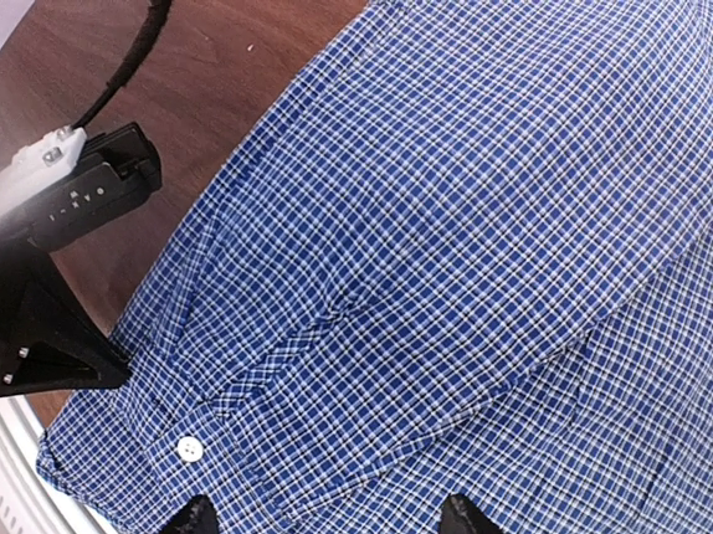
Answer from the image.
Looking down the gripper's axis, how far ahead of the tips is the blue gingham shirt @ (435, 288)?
10 centimetres forward.
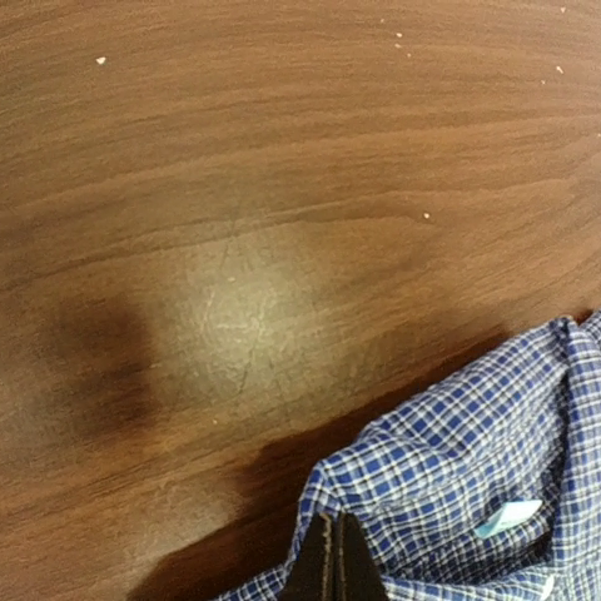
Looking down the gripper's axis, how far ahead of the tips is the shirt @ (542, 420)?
6 centimetres forward.
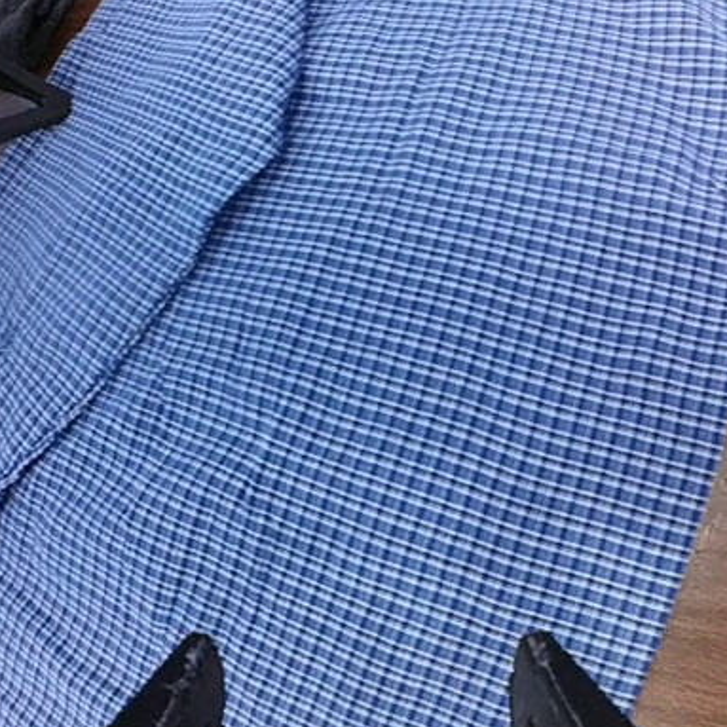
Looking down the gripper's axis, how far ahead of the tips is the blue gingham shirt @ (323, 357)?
16 centimetres forward.
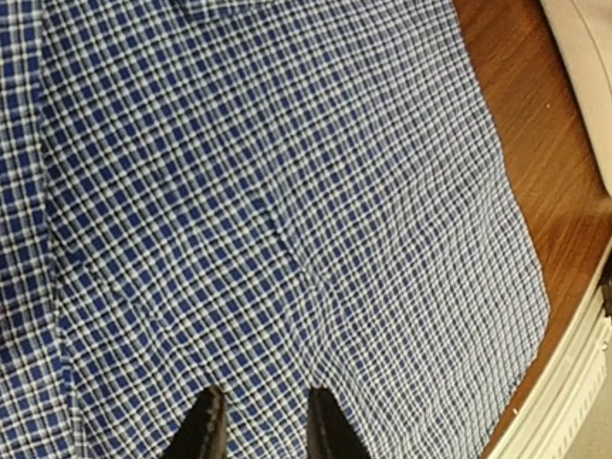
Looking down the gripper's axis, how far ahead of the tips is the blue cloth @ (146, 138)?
8 centimetres forward.
